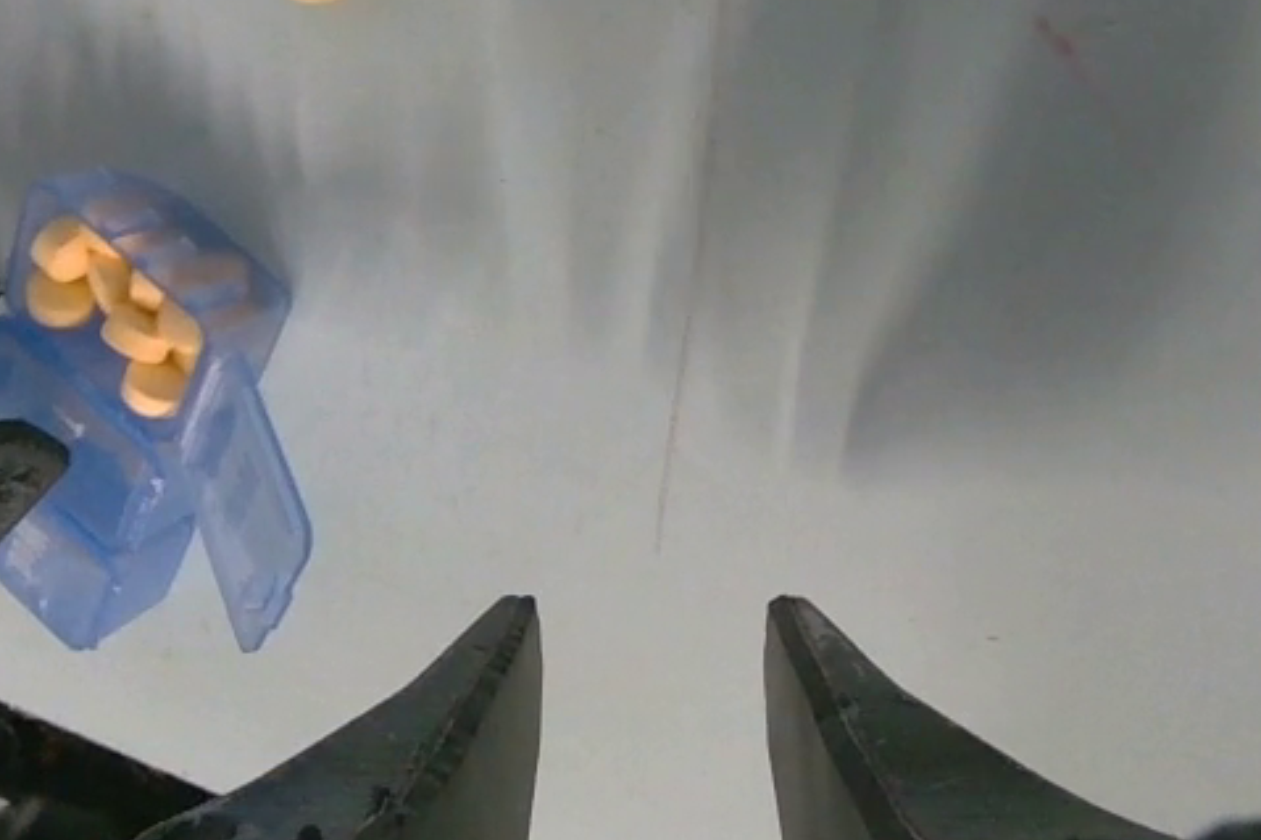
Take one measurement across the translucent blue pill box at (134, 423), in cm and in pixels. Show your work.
True size ≈ 8.0 cm
Opposite edges: (111, 172), (152, 605)
Size in the image = √((152 - 111)² + (605 - 172)²) = 435 px
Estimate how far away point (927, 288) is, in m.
0.14
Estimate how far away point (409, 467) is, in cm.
19.0
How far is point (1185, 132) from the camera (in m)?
0.12
